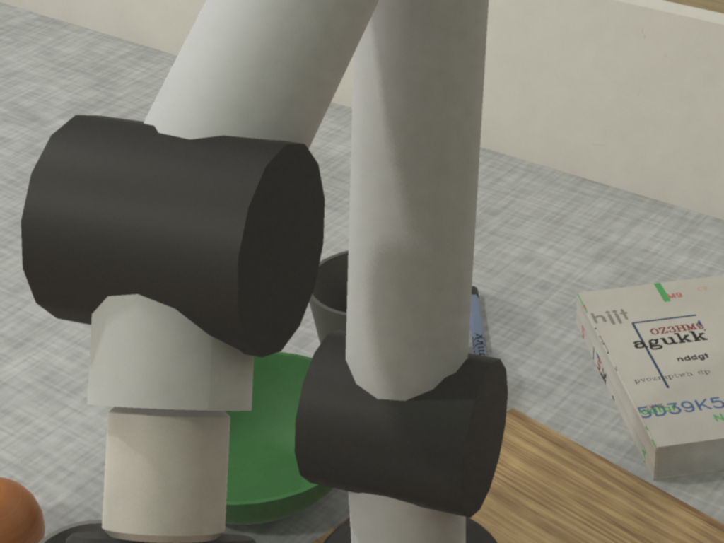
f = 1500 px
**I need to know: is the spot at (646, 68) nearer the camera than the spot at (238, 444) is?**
nope

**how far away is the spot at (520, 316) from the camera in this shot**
114.7 cm

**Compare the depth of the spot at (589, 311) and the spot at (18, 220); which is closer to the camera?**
the spot at (589, 311)

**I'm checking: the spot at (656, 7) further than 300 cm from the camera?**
nope

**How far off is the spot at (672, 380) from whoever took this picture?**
102.2 cm

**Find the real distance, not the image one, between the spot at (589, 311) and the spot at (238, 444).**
27.7 cm

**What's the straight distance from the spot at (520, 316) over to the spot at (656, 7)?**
28.0 cm

